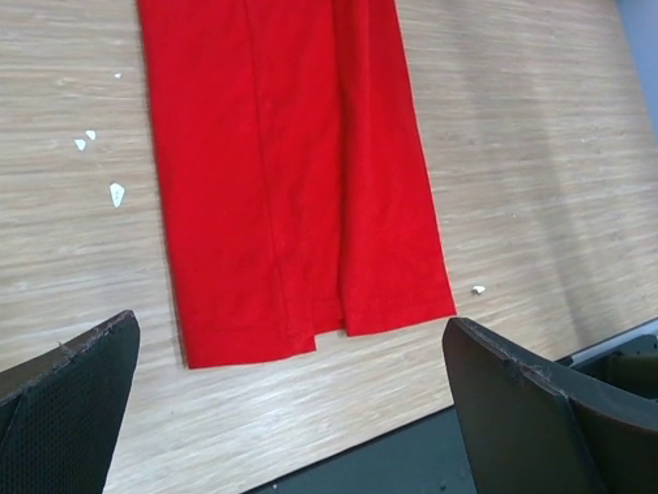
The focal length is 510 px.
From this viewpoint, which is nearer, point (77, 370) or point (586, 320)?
point (77, 370)

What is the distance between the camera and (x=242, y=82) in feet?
1.363

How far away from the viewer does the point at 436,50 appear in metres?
0.551

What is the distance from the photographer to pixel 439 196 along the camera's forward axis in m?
0.509

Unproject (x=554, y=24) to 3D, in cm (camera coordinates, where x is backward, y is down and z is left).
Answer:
(-68.2, -28.9, -29.2)

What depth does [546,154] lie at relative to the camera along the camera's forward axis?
2.019ft

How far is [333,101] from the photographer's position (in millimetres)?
460

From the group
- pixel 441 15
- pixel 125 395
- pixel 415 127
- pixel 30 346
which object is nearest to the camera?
pixel 125 395

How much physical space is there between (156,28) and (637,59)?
0.722 m

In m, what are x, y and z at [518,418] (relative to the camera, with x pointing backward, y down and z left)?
(-0.100, 0.033, -0.037)

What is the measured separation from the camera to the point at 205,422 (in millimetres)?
350

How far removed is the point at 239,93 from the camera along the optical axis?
1.351 feet

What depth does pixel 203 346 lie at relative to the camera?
347mm

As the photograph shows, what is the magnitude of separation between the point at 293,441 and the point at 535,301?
12.40 inches

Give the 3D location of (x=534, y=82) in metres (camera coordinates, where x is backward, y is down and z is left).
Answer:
(-0.631, -0.198, -0.248)

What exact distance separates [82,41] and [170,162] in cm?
10.5

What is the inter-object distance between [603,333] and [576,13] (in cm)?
43.4

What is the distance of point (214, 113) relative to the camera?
396mm

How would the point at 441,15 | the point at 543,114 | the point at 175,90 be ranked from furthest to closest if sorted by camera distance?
the point at 543,114 > the point at 441,15 > the point at 175,90

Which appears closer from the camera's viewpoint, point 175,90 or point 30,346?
point 30,346

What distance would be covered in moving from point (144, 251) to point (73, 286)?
5.1 centimetres

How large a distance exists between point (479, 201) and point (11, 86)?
425 millimetres
